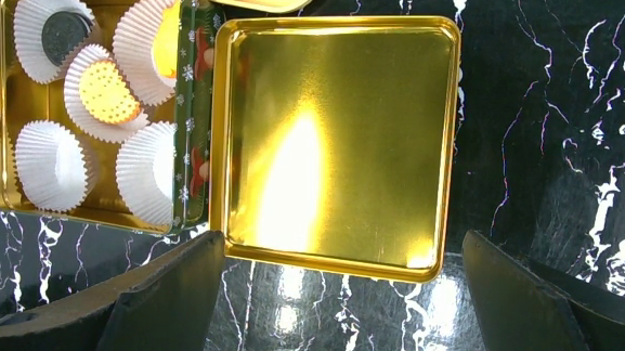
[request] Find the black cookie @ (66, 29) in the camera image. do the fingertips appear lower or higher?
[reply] lower
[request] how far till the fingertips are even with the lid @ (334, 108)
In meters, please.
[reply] 0.156 meters
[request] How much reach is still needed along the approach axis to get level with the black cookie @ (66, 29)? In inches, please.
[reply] 9.1 inches
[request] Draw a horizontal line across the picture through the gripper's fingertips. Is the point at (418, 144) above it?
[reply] yes
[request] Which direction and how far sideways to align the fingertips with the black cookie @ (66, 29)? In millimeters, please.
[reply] left by 221 millimeters
